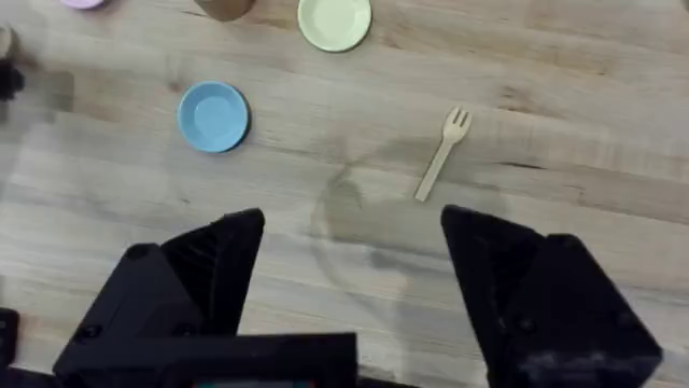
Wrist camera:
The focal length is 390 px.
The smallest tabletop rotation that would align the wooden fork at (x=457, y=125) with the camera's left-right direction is 63 degrees.
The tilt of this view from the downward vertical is 5 degrees.
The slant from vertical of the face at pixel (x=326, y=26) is 88 degrees.
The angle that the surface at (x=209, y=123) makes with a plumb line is 89 degrees.
